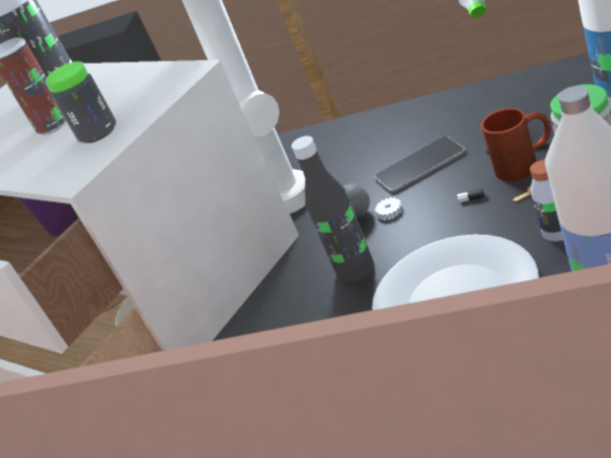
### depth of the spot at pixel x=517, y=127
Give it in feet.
4.4 ft.

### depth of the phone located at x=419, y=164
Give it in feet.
5.0 ft.

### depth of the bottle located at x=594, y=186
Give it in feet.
3.2 ft.

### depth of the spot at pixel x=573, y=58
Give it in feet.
5.3 ft.

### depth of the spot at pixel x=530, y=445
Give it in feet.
2.7 ft.

